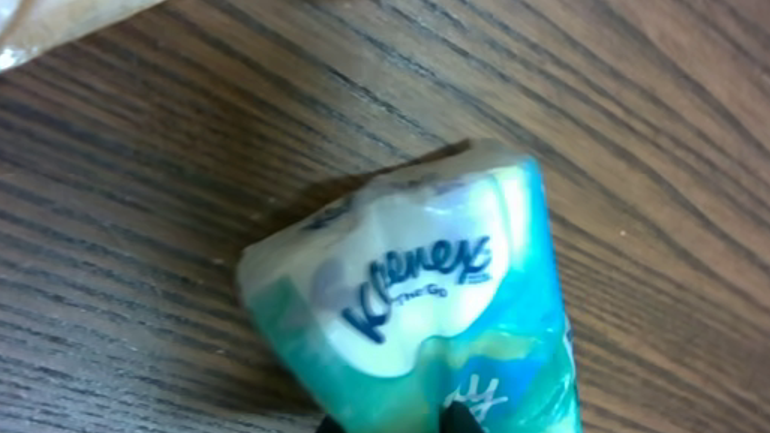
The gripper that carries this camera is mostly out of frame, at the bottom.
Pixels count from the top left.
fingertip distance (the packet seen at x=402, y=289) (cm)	3
